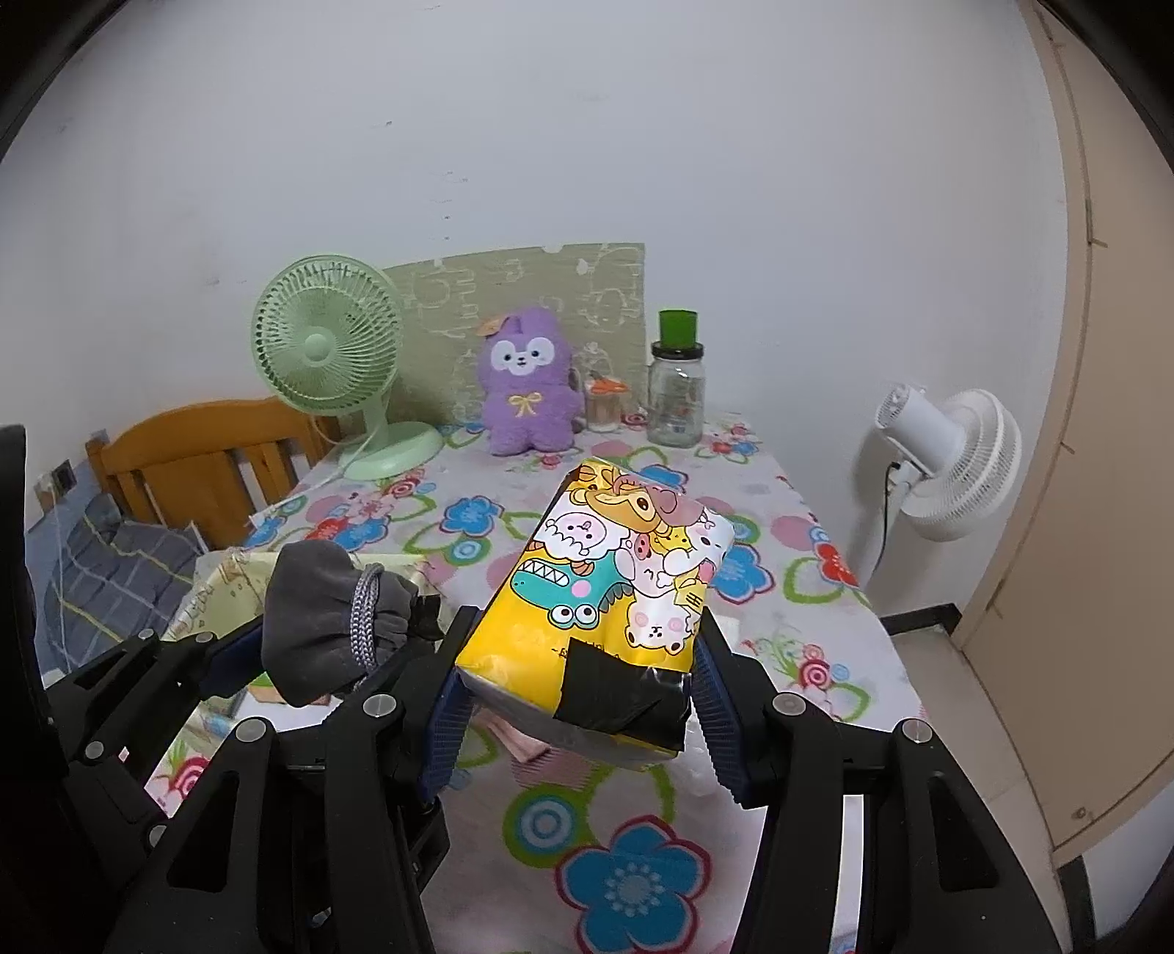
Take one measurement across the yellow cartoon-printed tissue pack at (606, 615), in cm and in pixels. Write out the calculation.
Physical size ≈ 4.7 cm
Edge pixels: (511, 572), (694, 655)
Size in pixels = √((694 - 511)² + (655 - 572)²) = 201 px
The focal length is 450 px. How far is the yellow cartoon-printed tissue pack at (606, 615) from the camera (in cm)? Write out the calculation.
Distance from the camera = focal length · physical size / size in pixels = 450 · 4.7 / 201 = 10.5 cm
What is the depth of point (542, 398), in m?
0.621
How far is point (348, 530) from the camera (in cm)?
50.4
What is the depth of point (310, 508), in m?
0.556
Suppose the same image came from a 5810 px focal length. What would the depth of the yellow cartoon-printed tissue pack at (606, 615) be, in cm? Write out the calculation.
Distance from the camera = focal length · physical size / size in pixels = 5810 · 4.7 / 201 = 135.9 cm
